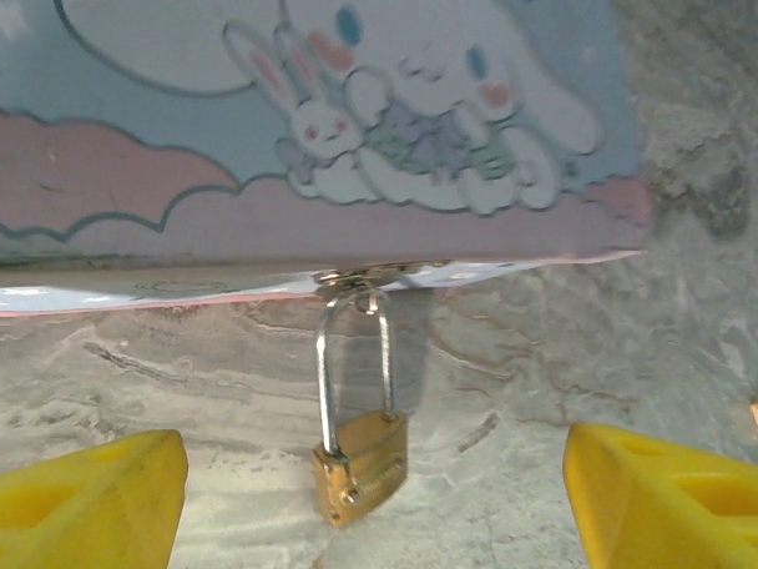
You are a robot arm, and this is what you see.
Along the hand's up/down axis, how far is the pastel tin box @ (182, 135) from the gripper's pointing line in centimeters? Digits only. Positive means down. -5.8
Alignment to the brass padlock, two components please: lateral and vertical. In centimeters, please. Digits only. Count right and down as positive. (-0.1, 3.4)
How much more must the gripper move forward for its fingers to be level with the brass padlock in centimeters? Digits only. 3.0
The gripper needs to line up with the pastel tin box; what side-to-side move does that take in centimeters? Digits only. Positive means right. -2.7
